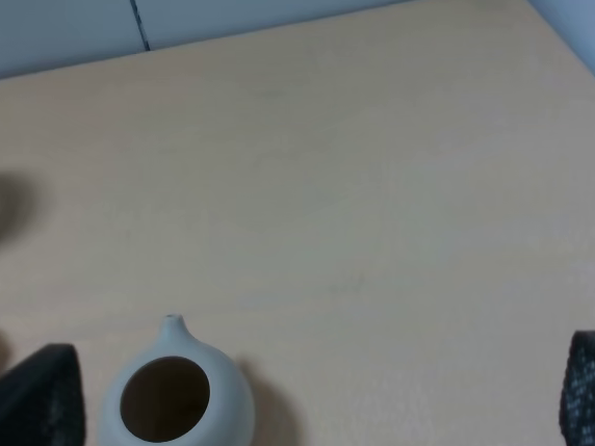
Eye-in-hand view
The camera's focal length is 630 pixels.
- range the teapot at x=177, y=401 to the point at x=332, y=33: 0.421 meters
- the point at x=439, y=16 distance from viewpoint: 0.661 meters
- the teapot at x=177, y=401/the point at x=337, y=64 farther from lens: The point at x=337, y=64
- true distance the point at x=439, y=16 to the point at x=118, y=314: 0.444 meters
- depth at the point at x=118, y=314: 0.454 meters
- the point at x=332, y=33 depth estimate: 0.655 meters
